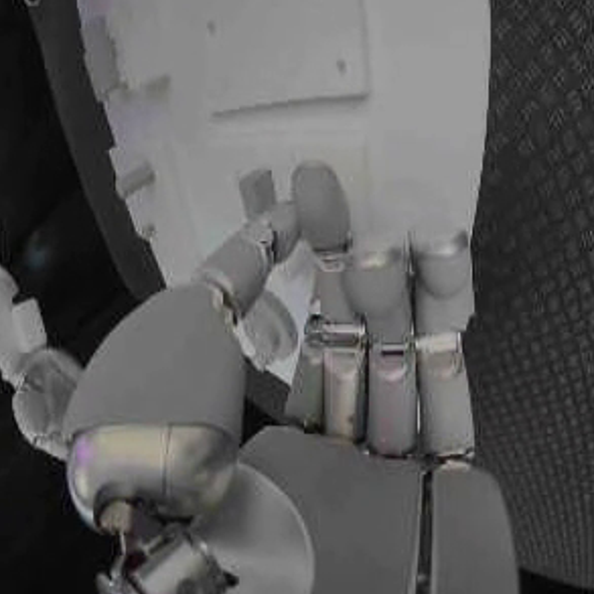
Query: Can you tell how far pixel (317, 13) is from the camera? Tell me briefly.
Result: Measured from the camera, pixel (317, 13) is 0.091 m away.
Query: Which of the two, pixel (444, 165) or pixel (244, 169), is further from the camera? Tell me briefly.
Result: Comparing pixel (444, 165) with pixel (244, 169), the object at greater depth is pixel (244, 169).
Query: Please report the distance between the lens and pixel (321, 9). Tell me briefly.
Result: Relative to the camera, pixel (321, 9) sits at a depth of 0.089 m.
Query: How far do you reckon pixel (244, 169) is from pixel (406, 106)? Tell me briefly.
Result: The real-world distance between pixel (244, 169) and pixel (406, 106) is approximately 0.103 m.
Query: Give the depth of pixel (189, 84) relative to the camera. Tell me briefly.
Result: Pixel (189, 84) appears at a camera distance of 0.157 m.
